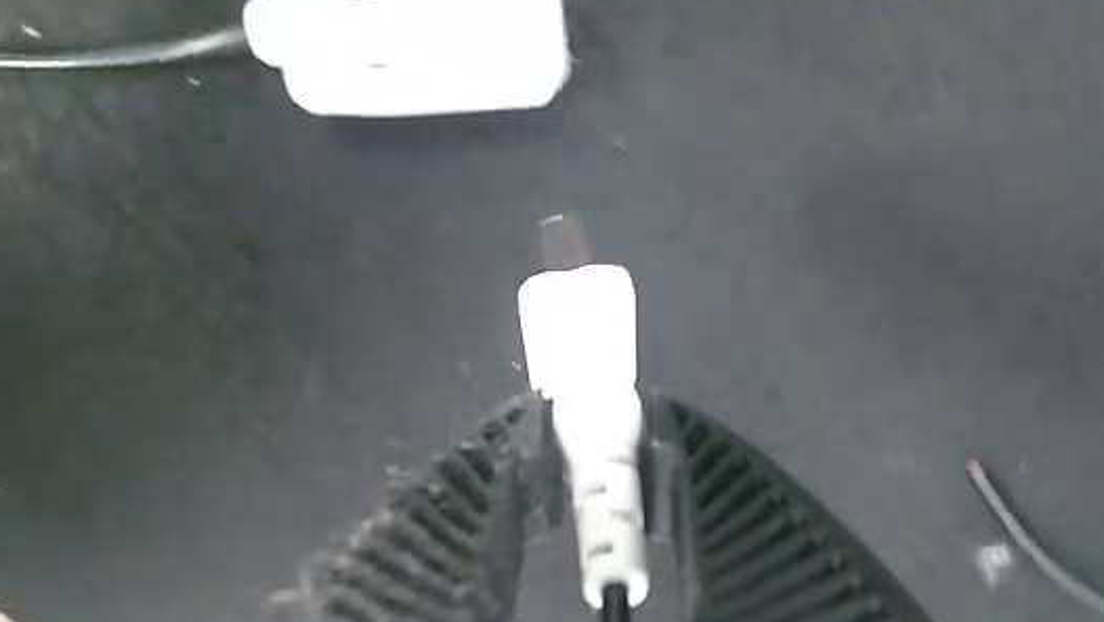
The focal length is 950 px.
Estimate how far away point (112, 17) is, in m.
0.19
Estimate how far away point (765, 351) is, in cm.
21.7
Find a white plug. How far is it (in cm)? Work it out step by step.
Location: (422, 22)
Opposite edges: (250, 43), (561, 9)
Size in pixels = sqrt((561 - 250)^2 + (43 - 9)^2) = 313 px
True size ≈ 5.9 cm
Depth = focal length * true size / size in pixels = 950 * 5.9 / 313 = 17.9 cm
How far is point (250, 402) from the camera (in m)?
0.23
